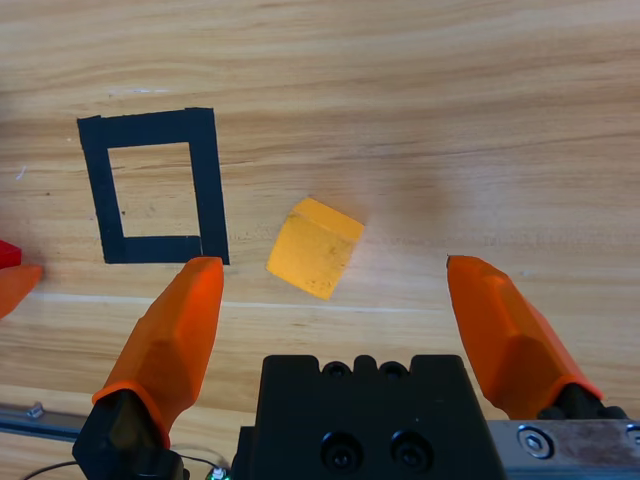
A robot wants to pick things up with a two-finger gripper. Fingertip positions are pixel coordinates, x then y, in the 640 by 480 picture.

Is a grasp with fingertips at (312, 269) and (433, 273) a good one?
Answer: No

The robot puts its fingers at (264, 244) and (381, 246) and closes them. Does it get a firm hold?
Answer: Yes

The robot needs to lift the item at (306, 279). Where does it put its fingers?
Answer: [[275, 219], [367, 264]]

